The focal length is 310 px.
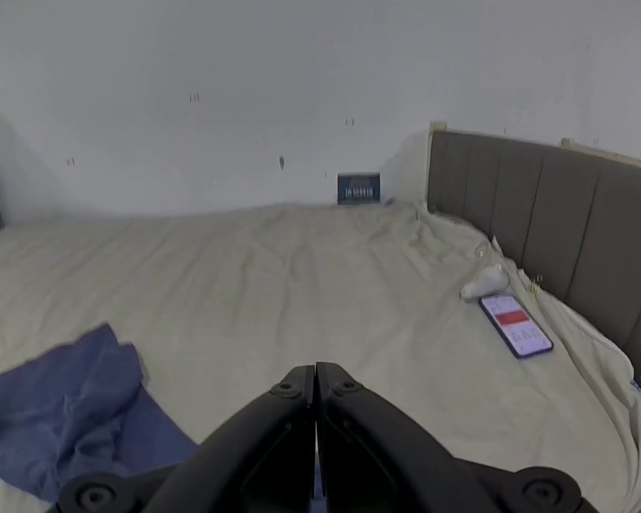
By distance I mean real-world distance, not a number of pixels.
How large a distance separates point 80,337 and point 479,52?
1.63 m

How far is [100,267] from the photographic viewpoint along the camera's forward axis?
0.70 m

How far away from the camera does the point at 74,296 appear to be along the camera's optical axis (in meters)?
0.56

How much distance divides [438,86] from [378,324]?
106.9cm

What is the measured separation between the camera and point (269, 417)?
0.07 metres

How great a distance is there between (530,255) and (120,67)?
1529mm

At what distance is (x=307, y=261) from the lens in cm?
73.8

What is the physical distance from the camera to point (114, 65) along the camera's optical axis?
3.103 feet

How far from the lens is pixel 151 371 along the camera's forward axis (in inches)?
16.19

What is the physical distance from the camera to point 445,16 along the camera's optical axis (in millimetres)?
982

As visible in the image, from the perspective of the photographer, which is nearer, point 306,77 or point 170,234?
point 170,234

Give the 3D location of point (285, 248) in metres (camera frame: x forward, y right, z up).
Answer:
(0.814, -0.092, 0.020)

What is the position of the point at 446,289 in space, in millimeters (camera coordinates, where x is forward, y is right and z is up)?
(596, 251, -68)

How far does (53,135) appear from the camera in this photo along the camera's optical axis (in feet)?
3.34

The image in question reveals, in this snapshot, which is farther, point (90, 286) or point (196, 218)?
point (196, 218)

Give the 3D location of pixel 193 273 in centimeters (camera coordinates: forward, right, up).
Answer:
(68.4, -29.0, -4.2)

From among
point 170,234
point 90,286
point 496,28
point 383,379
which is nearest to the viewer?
point 383,379

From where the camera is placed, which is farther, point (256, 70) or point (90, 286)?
point (256, 70)

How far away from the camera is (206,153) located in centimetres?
114.3

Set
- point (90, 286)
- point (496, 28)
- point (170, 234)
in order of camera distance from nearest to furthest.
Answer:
point (90, 286)
point (170, 234)
point (496, 28)

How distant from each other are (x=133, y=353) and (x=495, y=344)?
0.58 metres

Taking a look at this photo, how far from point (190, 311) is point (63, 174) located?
118.2 cm

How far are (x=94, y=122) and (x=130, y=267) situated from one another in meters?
0.82
